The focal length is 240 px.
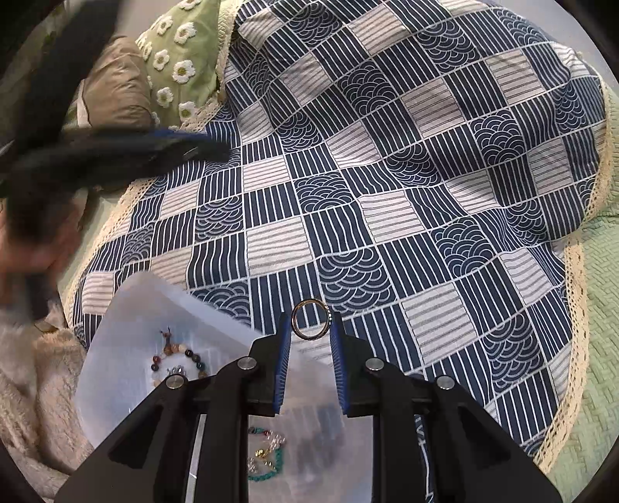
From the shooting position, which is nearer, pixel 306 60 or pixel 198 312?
pixel 198 312

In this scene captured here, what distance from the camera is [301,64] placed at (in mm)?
296

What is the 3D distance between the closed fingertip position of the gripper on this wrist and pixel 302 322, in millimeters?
107

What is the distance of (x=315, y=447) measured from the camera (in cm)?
16.6

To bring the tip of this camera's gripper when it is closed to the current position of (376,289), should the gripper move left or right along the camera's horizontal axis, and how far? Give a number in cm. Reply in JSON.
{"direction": "right", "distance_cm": 7.1}

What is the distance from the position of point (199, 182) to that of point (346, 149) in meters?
0.256

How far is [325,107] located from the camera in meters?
0.336

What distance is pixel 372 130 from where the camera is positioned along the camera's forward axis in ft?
1.068

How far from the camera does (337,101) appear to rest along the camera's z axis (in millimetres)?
320

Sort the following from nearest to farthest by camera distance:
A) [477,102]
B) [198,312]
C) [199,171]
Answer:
[198,312] → [477,102] → [199,171]

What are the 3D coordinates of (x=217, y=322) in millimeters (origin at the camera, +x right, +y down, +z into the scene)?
(-69, 49, 168)

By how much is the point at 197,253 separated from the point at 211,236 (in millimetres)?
31

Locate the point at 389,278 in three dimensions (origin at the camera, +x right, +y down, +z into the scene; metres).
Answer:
(0.088, 0.023, 0.248)

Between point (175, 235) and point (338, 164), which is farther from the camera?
point (338, 164)

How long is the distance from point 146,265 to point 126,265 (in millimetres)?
45

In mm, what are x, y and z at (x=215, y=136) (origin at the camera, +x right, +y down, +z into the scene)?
(-180, -238, 397)

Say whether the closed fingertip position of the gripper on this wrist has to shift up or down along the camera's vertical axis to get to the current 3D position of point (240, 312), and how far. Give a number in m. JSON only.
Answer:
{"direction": "down", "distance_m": 0.022}

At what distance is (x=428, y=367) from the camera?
193mm

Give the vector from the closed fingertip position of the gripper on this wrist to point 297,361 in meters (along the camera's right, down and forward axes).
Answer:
(-0.008, 0.032, 0.018)

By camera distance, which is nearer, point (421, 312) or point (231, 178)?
point (421, 312)

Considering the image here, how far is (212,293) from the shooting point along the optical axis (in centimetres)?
25.6

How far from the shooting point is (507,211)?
0.870 ft

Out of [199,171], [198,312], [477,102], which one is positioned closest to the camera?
[198,312]

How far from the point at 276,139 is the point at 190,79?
0.210 m

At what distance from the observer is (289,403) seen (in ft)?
0.626

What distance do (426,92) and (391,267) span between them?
9.89 inches

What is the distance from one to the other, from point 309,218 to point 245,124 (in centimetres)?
27.4
